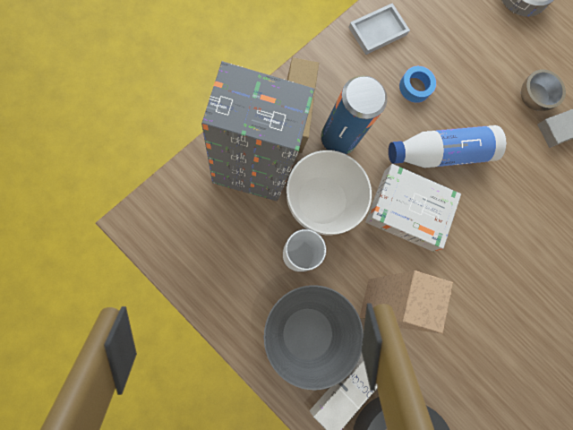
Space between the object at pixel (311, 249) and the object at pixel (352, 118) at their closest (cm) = 12.7
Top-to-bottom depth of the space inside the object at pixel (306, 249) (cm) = 6.2
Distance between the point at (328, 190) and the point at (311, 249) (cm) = 8.6
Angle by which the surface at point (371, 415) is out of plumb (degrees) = 1
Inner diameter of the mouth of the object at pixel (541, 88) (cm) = 5.3
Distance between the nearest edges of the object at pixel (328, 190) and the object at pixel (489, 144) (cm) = 5.6
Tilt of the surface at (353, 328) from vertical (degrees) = 29
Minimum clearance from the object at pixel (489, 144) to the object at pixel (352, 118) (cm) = 4.1
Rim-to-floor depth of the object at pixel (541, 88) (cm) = 2.3
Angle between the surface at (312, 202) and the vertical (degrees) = 90
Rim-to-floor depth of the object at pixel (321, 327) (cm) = 4.7
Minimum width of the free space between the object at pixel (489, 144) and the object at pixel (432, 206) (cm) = 0.5
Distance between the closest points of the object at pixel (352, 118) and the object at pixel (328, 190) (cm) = 1.4
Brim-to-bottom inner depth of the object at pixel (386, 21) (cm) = 0.8
